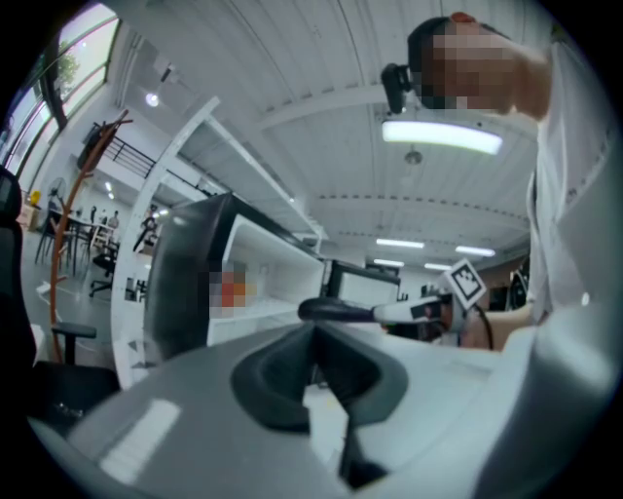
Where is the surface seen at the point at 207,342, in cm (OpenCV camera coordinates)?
(-13.3, 11.7, 14.2)

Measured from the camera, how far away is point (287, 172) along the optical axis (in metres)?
2.040

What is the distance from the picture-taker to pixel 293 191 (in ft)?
8.118

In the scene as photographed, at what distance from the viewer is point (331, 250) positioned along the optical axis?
541.9 cm

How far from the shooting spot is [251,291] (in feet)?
1.555

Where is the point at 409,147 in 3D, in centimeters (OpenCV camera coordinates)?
(117.1, -124.7, 139.0)

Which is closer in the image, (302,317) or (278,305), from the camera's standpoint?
(302,317)

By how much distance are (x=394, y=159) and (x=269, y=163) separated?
173.8 centimetres

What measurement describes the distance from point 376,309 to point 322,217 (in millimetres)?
3622

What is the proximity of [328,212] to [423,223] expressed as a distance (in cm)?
231.7

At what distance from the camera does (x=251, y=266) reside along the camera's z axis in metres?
0.462

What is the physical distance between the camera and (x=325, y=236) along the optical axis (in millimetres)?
4666

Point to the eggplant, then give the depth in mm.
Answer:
[336,310], 207 mm

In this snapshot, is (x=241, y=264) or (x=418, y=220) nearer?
(x=241, y=264)

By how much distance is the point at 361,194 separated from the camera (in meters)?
2.582

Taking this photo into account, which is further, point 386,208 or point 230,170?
point 386,208

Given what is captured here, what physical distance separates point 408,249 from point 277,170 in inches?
184.01

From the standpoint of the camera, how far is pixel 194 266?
0.151 meters
